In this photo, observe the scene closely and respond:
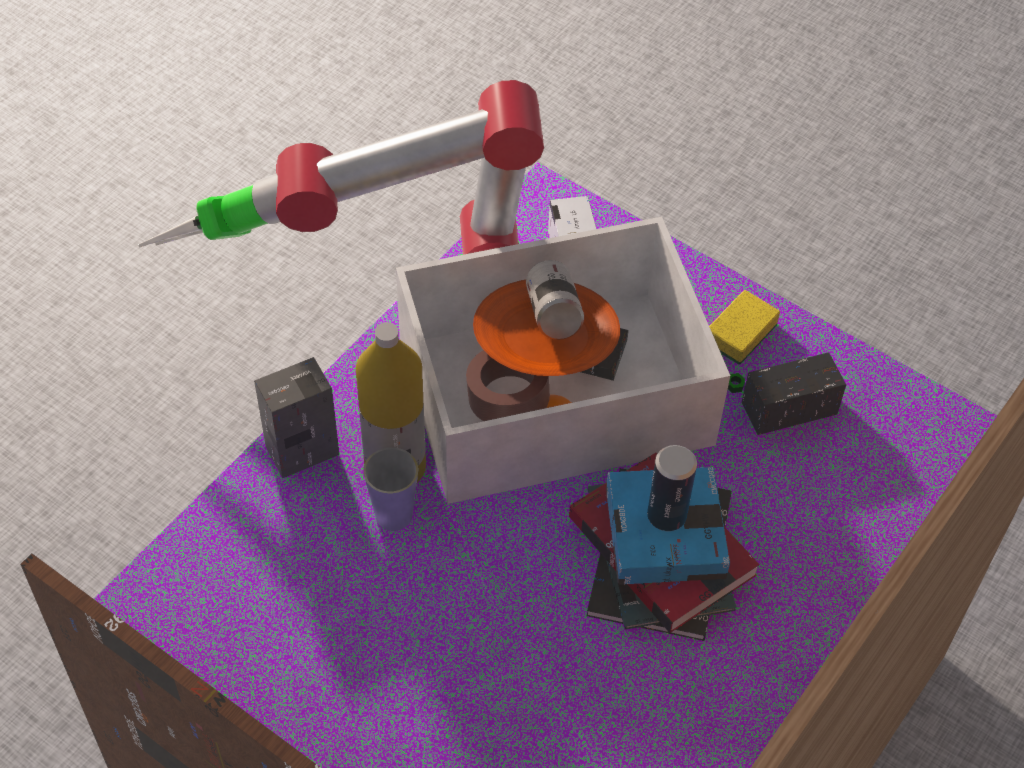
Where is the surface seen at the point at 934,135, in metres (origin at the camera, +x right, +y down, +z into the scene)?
(0.952, -0.560, 3.786)

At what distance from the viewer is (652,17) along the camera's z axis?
157.45 inches

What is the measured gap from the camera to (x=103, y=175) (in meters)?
3.66

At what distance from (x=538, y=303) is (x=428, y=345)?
256 mm

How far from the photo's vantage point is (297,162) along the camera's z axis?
7.579ft

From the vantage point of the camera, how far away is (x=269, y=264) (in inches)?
138.75

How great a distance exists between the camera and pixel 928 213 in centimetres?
364.6

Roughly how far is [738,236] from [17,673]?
1.71 metres

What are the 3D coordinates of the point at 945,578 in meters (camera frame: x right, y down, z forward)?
(0.546, 0.245, 2.116)

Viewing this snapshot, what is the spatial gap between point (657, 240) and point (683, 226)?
3.760 ft

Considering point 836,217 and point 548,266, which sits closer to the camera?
point 548,266

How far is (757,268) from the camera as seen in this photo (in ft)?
11.63

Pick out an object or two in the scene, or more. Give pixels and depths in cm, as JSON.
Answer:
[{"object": "box", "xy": [661, 548], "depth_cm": 222.0}, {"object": "plate", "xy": [534, 350], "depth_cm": 237.6}]

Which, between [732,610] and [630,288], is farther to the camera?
[630,288]

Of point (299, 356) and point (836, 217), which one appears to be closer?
point (299, 356)

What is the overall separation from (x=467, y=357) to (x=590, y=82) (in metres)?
1.52

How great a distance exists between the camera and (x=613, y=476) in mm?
2285

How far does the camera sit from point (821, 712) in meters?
1.67
